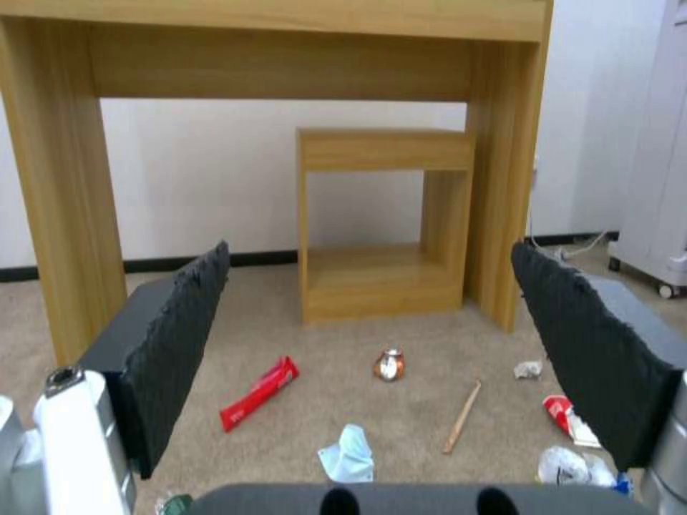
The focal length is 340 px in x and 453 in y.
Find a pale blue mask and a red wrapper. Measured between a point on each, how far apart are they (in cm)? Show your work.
Pale blue mask: pixel (347, 460), depth ~ 67.5 cm
Red wrapper: pixel (285, 370), depth ~ 90.7 cm
Offset across the image ~ 18.0 cm
Depth offset = 90.7 - 67.5 = 23.2 cm
Distance = sqrt(offset across the image**2 + depth offset**2) = sqrt(18.0**2 + 23.2**2) = 29.4 cm
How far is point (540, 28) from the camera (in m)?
0.951
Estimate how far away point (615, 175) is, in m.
1.828
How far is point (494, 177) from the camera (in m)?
1.158
